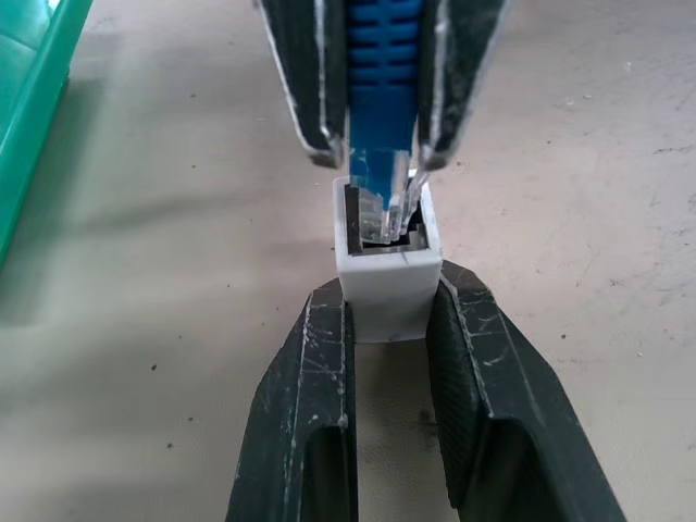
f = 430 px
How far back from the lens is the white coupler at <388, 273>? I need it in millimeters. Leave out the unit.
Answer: 76
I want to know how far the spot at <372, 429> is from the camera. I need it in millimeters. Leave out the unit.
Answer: 87
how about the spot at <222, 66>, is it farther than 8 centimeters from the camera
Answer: yes
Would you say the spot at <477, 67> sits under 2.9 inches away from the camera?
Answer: yes
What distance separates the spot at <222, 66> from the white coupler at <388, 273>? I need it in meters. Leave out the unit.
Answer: 0.116
